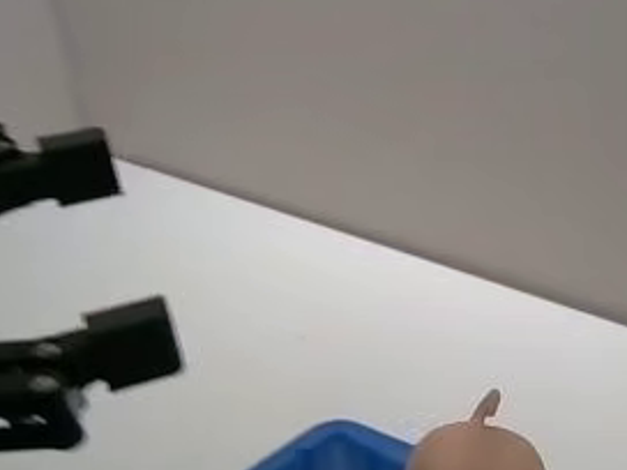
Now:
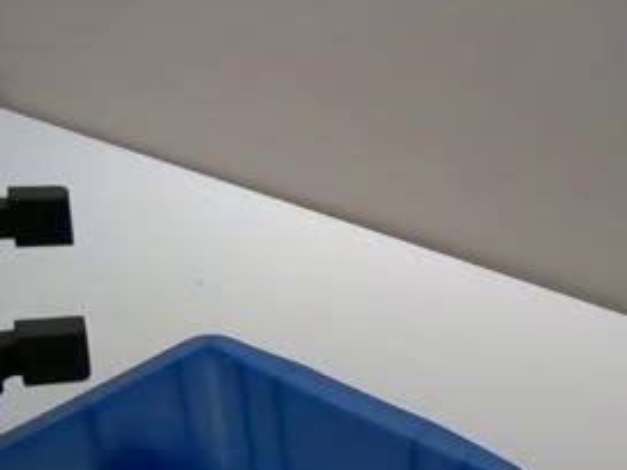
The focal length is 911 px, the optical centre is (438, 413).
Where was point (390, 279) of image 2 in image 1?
[498, 331]
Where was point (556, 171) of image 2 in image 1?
out of view
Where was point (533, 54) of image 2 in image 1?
out of view
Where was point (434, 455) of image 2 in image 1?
out of view
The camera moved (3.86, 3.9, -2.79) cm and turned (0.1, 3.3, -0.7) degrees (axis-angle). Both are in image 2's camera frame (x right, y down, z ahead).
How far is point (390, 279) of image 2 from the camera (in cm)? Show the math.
In image 1: (498, 331)
Lens distortion: small
Without the rotation = (498, 331) rotated by (-0.1, -3.3, 0.7) degrees = (446, 333)
Shift in x = 446 - 390 = 56 px
Pixels from centre = 446 - 438 = 8 px
Depth = (focal length * move right - pixels from centre * move ahead) / shift = (911 * 3.86 - 8 * (-2.79)) / 56 = (3516.46 - (-22.32)) / 56 = 3538.78 / 56 = 63.2 cm
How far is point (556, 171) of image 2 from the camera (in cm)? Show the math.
In image 1: out of view, so can't triangulate
Depth by eye: about 58.1 cm
